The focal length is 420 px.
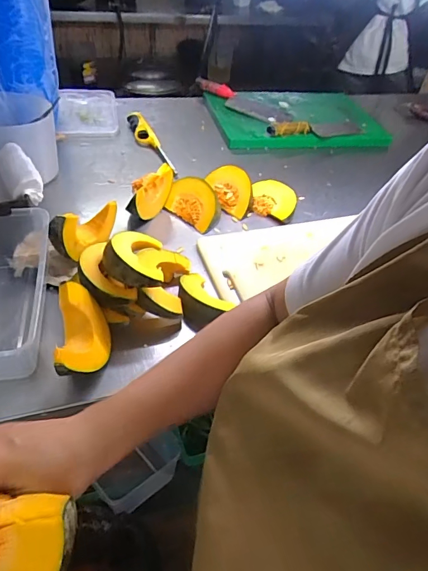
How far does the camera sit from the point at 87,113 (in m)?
1.12

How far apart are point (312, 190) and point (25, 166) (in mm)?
587

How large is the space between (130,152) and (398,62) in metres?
1.68

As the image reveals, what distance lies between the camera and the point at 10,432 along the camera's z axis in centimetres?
29.3

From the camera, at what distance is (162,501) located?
86.3 centimetres

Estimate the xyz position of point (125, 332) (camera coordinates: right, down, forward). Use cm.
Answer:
(-12.5, 6.7, 59.4)

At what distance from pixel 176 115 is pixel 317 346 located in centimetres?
105.7

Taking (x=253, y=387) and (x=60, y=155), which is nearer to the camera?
(x=253, y=387)

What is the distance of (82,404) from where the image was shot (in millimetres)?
515

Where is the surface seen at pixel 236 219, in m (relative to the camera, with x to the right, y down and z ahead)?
(0.044, -0.130, 0.822)

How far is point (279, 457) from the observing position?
25.6 cm

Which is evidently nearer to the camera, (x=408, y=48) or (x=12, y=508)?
(x=12, y=508)

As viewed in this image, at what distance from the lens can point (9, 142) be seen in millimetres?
740

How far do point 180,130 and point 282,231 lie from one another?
50.4 centimetres

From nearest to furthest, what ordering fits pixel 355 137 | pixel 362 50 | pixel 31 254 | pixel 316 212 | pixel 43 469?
pixel 43 469 < pixel 31 254 < pixel 316 212 < pixel 355 137 < pixel 362 50

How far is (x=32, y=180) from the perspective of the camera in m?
0.67

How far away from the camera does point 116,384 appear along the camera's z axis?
53.9 cm

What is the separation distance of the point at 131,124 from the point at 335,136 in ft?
1.79

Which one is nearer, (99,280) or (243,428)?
(243,428)

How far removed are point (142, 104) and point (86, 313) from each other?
85.1cm

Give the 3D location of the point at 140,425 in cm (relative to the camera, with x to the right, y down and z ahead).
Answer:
(-5.6, 10.6, 31.9)

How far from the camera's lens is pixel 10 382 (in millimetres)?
520

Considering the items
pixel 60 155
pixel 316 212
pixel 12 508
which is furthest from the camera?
pixel 60 155
